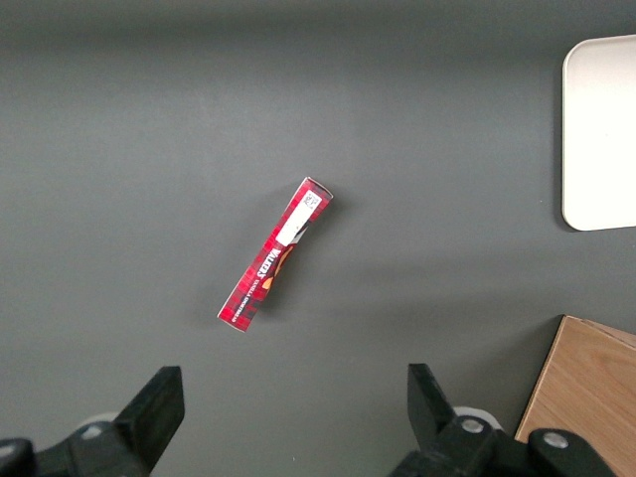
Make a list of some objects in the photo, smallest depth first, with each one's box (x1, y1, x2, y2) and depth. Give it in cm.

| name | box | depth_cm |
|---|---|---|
| red plaid box | [218, 178, 333, 332] | 47.6 |
| wooden block | [516, 316, 636, 477] | 50.8 |
| white tray | [562, 35, 636, 231] | 53.3 |

